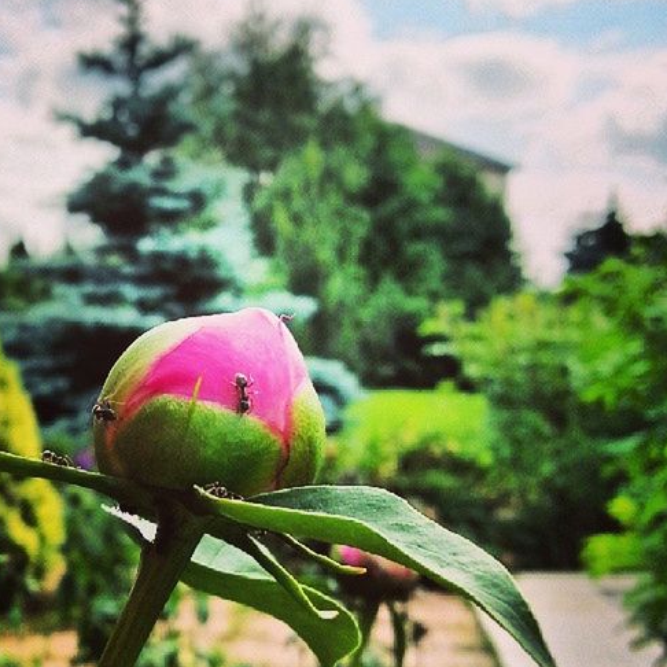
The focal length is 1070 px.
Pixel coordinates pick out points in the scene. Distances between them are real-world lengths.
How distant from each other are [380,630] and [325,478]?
28.4 inches

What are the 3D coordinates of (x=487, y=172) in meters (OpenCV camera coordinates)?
(3.71, -3.87, 25.85)

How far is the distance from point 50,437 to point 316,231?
237 inches

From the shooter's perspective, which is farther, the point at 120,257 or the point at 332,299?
the point at 332,299

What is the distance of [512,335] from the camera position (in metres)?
5.47

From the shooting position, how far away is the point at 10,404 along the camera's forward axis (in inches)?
129

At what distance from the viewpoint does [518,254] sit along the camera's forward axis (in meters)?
19.6

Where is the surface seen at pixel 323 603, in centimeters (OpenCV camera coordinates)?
(0, 6, 24)

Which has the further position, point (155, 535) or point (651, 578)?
point (651, 578)

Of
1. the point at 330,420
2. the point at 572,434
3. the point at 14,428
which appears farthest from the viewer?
the point at 330,420

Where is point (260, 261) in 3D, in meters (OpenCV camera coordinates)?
(-0.56, -0.55, 8.15)

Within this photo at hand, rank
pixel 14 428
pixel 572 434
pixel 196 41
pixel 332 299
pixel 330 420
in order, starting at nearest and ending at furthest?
pixel 14 428 < pixel 572 434 < pixel 330 420 < pixel 196 41 < pixel 332 299

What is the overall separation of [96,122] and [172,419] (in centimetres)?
752

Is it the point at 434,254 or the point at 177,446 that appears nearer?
the point at 177,446

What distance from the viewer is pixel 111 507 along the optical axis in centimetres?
26

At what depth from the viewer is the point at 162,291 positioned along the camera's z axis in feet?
22.7

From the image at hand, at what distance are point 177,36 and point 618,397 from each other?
694 cm

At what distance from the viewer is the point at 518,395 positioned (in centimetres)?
535

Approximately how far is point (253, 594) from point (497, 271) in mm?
18892

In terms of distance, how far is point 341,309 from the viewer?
1072 centimetres

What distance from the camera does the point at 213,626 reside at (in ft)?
12.5

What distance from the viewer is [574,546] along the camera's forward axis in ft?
17.1

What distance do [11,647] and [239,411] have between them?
149 inches
